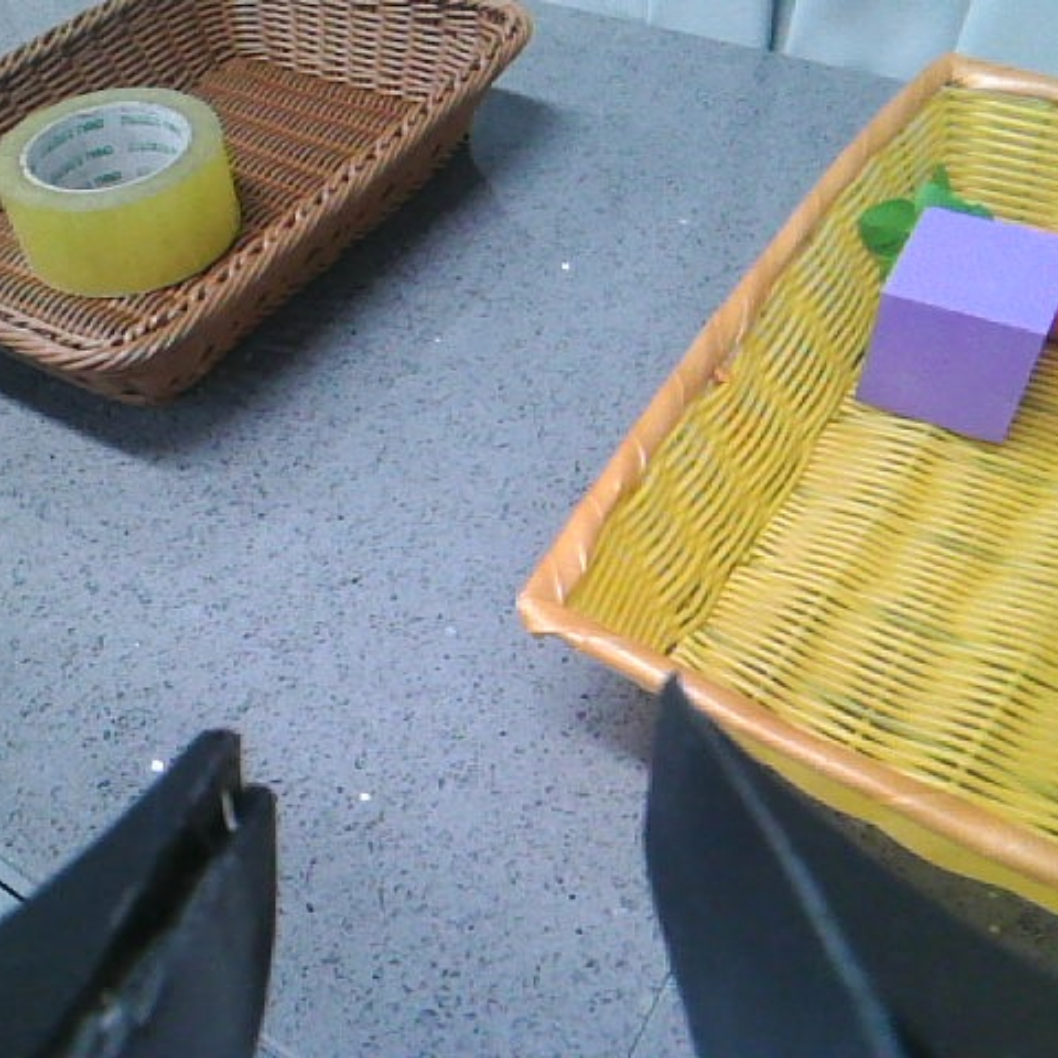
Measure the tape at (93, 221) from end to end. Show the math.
Real size ~ 10.3 cm
Edge pixels: (10, 215), (229, 167)
Size in pixels = sqrt((229 - 10)**2 + (215 - 167)**2) = 224 px
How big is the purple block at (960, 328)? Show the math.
Real size ~ 8.1 cm
Edge pixels: (926, 420), (1000, 222)
Size in pixels = sqrt((1000 - 926)**2 + (420 - 222)**2) = 211 px
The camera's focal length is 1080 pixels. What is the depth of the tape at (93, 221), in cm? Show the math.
Depth = focal length * real size / size in pixels = 1080 * 10.3 / 224 = 49.7 cm
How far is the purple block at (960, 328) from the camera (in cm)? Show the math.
Depth = focal length * real size / size in pixels = 1080 * 8.1 / 211 = 41.5 cm
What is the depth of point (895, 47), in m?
0.654
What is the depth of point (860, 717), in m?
0.358
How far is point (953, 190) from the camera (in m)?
0.520
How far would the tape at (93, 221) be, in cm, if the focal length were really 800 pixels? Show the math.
Depth = focal length * real size / size in pixels = 800 * 10.3 / 224 = 36.8 cm
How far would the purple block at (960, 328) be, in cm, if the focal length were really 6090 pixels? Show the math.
Depth = focal length * real size / size in pixels = 6090 * 8.1 / 211 = 233.8 cm
